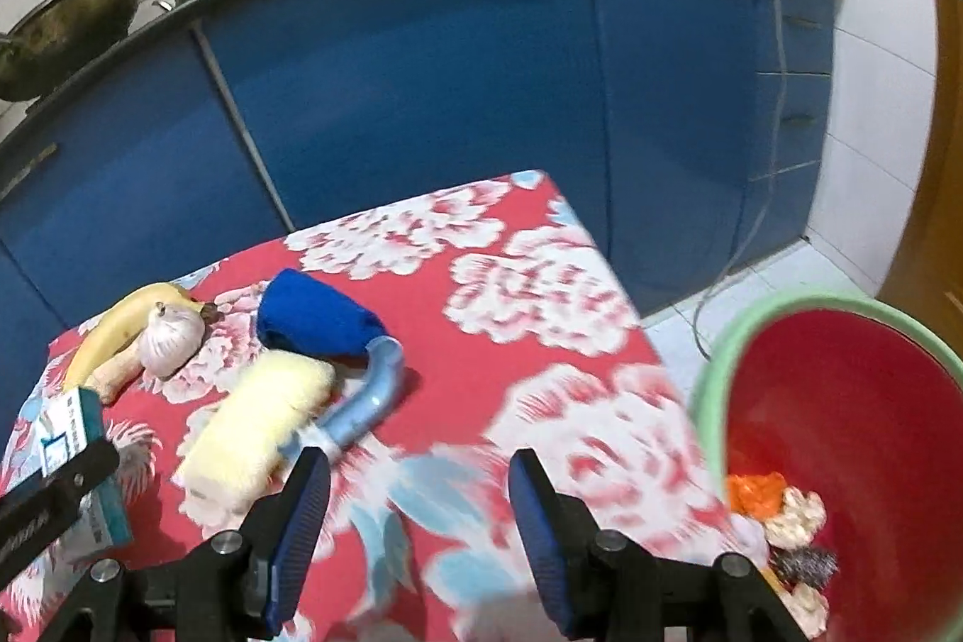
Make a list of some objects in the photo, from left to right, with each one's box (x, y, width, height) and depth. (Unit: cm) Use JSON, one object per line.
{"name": "blue and white box", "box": [35, 387, 98, 176], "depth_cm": 17.8}
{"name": "yellow banana", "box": [63, 282, 144, 107], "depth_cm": 29.9}
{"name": "ginger root", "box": [83, 336, 60, 70], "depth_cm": 27.0}
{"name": "garlic bulb", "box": [138, 302, 67, 78], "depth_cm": 25.8}
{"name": "yellow sponge brush", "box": [174, 350, 161, 164], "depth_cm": 18.5}

